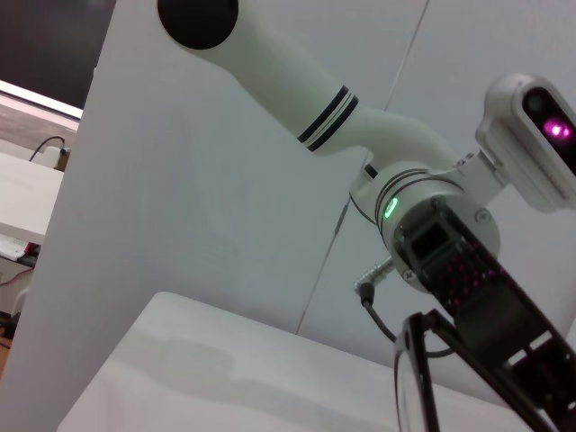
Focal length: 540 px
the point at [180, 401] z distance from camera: 48 centimeters.
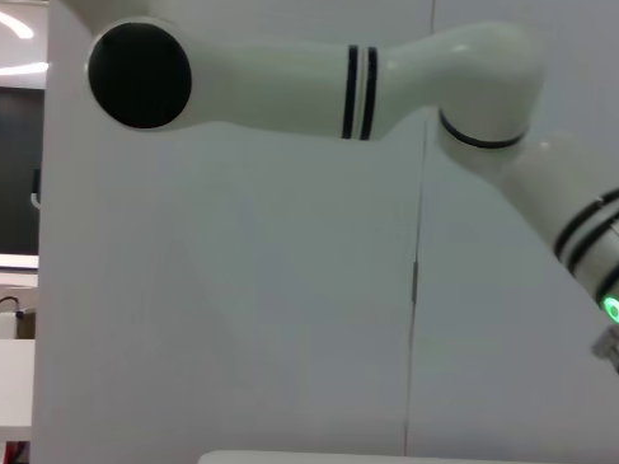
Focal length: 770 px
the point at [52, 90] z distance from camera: 77 centimeters.
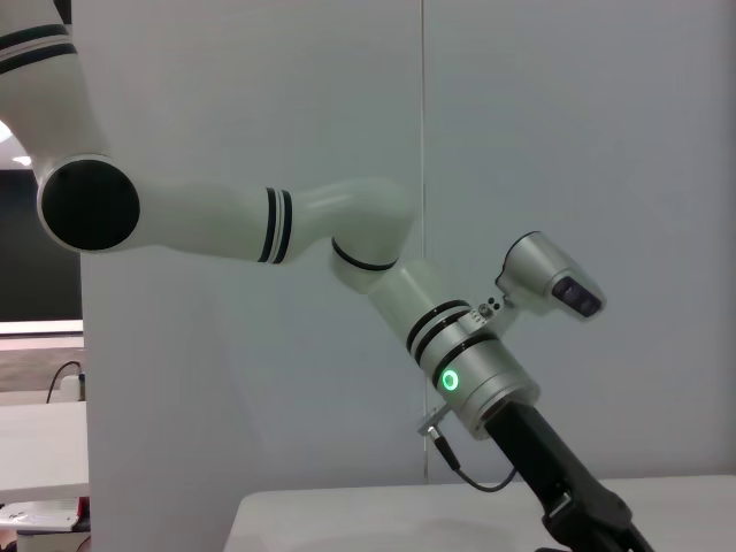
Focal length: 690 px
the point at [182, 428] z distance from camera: 78 centimeters.
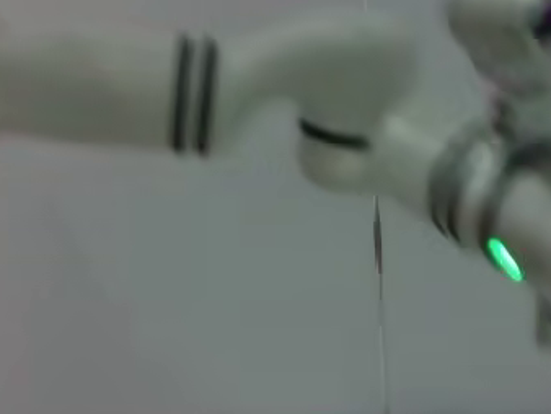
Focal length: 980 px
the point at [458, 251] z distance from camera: 80 centimeters.
